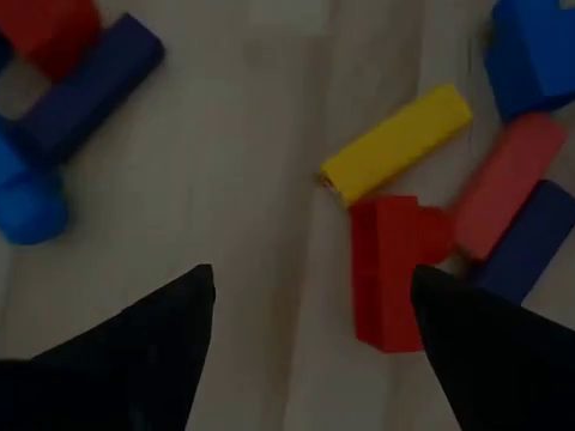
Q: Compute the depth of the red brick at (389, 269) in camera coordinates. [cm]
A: 15.7
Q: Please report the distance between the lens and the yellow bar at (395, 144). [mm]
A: 183
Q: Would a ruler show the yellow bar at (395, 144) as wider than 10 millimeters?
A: yes
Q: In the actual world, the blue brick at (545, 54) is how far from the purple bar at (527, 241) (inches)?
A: 3.3
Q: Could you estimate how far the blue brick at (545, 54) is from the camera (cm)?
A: 17.3
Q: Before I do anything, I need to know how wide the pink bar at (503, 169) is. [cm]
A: 2.6
